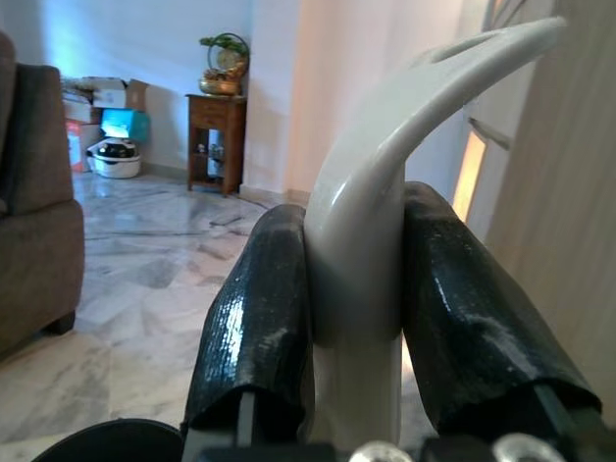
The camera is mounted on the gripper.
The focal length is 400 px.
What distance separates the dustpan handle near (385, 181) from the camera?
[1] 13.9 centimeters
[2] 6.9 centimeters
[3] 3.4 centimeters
2

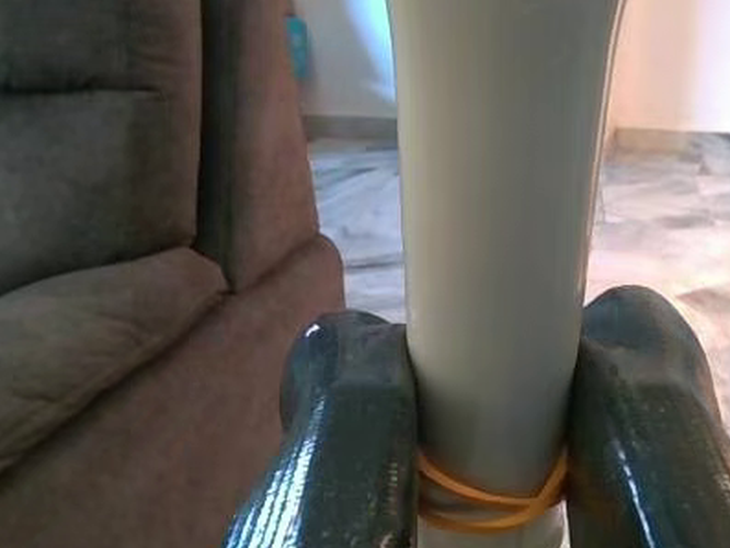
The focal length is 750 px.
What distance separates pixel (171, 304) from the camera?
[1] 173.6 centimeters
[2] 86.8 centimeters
2

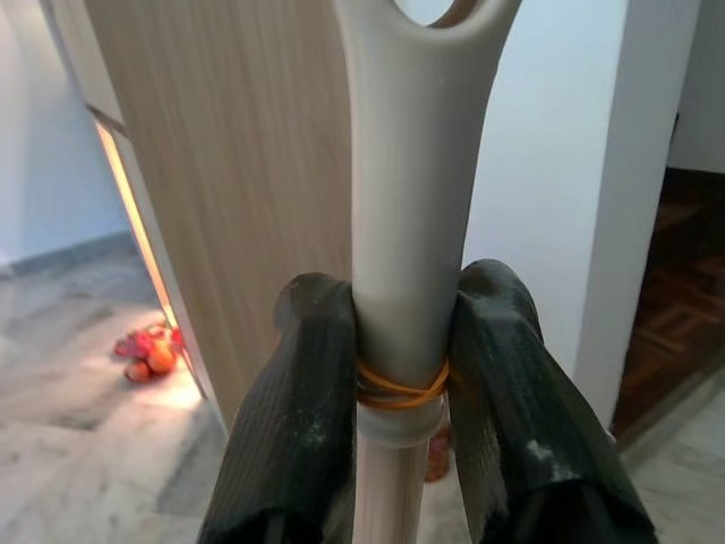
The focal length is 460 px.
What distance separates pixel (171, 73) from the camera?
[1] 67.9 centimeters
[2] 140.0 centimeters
1

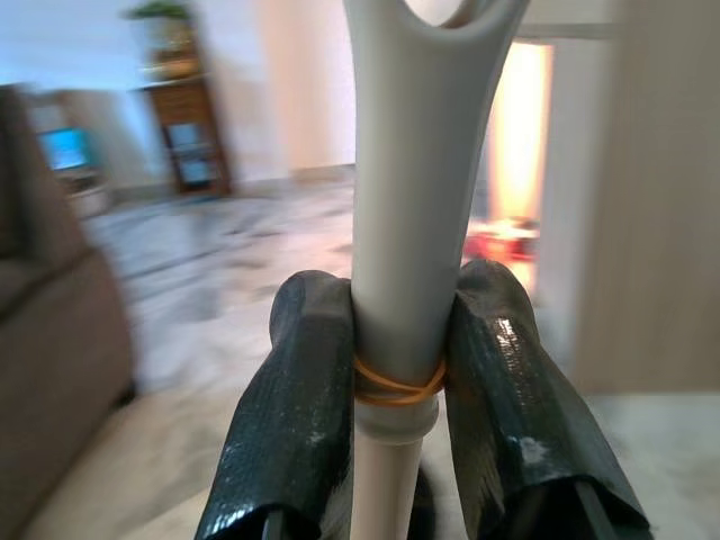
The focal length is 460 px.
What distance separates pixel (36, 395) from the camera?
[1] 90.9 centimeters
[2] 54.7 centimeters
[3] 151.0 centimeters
1

